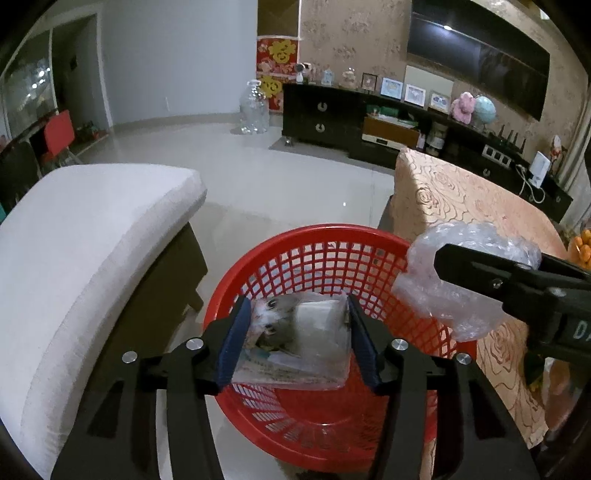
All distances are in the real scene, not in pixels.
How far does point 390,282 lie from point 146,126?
293.9 centimetres

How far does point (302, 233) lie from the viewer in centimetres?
22.0

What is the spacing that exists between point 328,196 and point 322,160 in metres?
0.370

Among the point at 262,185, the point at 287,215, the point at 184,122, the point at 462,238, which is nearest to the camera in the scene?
the point at 462,238

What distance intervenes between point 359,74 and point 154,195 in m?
1.340

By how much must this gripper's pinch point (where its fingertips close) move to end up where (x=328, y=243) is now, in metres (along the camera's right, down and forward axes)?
(0.034, -0.037, 0.101)

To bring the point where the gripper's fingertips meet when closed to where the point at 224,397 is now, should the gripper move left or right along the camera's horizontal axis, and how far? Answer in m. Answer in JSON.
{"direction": "left", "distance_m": 0.042}

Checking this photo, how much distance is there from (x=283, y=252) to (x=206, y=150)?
4.905 feet

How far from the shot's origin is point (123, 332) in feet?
0.905

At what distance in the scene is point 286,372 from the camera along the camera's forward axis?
101 mm

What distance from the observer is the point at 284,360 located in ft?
0.335

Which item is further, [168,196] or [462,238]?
[168,196]

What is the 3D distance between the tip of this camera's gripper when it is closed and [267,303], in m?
0.022

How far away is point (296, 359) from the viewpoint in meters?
0.102

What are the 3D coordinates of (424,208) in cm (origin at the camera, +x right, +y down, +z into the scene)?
(23.2, -6.7, 36.1)

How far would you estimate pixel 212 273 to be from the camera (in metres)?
0.734

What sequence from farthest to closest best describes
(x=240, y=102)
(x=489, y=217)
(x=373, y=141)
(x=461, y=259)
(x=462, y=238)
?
(x=240, y=102)
(x=373, y=141)
(x=489, y=217)
(x=462, y=238)
(x=461, y=259)

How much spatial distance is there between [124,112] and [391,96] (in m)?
3.048

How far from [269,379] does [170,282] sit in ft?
1.251

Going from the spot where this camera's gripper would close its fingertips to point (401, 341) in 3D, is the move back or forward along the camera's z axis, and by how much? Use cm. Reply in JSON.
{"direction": "back", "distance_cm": 5.6}

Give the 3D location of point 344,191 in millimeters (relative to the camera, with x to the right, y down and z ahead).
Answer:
(242, -275, 1108)

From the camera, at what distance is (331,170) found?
48.59 inches

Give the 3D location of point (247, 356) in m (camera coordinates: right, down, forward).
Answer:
(-0.025, 0.056, 0.105)

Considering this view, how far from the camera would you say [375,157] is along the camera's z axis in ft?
4.312

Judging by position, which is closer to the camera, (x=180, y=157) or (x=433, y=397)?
(x=433, y=397)

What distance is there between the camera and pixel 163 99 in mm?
1768

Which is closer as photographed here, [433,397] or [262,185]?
[433,397]
